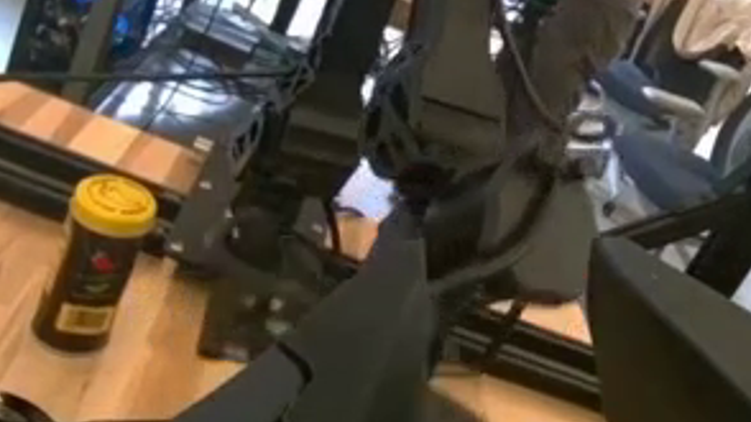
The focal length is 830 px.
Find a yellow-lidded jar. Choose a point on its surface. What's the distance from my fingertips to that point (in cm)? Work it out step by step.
Where the fingertips would meet: pixel (521, 278), depth: about 11.0 cm
Yellow-lidded jar: pixel (108, 226), depth: about 49.4 cm
Forward = object depth - fingertip depth = 49.4 - 11.0 = 38.4 cm
Right of the fingertips: about -21.1 cm
Down from the fingertips: about 3.7 cm
Distance = sqrt(forward^2 + right^2 + down^2) = sqrt(38.4^2 + (-21.1)^2 + 3.7^2) = 44.0 cm
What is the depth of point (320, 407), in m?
0.06
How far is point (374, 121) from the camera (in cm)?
46.3
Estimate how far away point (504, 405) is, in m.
0.68
